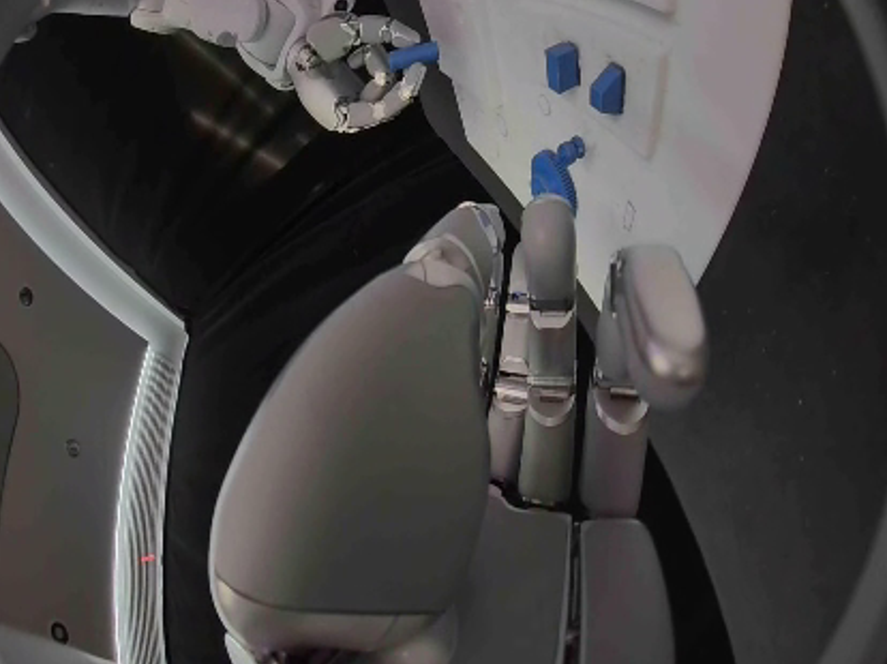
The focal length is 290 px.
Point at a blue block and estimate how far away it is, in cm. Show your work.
Pixel: (562, 61)
Edges: (563, 43), (563, 93)
Apparent span = 93 - 43 = 50 px
Real span: about 2.4 cm
Depth = focal length * real span / apparent span = 290 * 2.4 / 50 = 13.9 cm
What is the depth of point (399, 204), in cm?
106.4
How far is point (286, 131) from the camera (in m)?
0.961
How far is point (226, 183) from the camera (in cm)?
97.1
